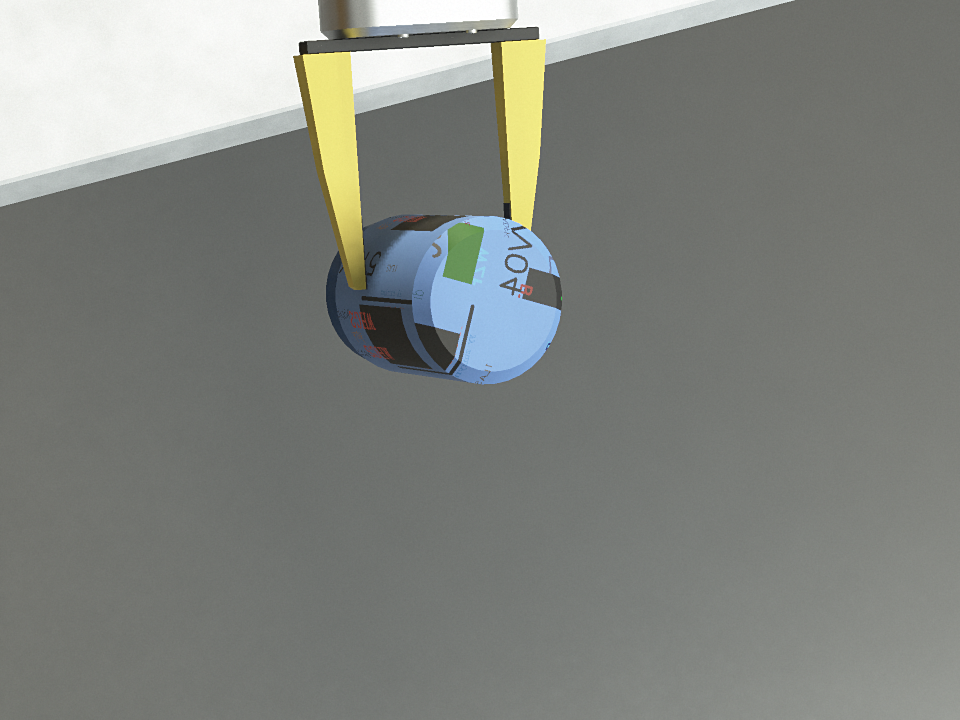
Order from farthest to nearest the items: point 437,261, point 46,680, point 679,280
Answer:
point 679,280 → point 46,680 → point 437,261

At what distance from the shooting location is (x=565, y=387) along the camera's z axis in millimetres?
2564

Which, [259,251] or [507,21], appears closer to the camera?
[507,21]

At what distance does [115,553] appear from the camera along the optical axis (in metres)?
2.489

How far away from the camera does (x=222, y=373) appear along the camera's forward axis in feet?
8.415

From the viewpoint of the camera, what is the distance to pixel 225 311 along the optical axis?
8.502ft

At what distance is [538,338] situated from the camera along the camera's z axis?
1.190 metres

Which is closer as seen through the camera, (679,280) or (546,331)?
(546,331)

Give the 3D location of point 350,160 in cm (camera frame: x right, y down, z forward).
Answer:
(-5.8, -8.9, 119.9)

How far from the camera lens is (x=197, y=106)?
1660mm

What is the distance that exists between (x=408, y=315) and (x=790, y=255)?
149.2 cm

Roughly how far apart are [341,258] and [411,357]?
0.056 meters

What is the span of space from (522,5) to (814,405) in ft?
3.127

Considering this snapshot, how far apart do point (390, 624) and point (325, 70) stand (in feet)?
4.358

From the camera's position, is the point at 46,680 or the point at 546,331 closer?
the point at 546,331

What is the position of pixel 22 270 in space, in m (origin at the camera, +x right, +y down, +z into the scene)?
(-0.443, -0.087, 2.606)

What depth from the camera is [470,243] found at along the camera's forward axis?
3.847ft

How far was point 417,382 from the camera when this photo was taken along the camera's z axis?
2.564 metres

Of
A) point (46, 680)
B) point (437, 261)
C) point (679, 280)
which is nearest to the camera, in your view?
point (437, 261)

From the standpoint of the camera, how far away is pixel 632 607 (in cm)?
247.5

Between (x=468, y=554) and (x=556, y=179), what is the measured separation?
1.319ft

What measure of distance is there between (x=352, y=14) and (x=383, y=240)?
105mm

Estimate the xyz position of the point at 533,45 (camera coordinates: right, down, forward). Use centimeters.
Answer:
(2.5, -14.4, 123.6)
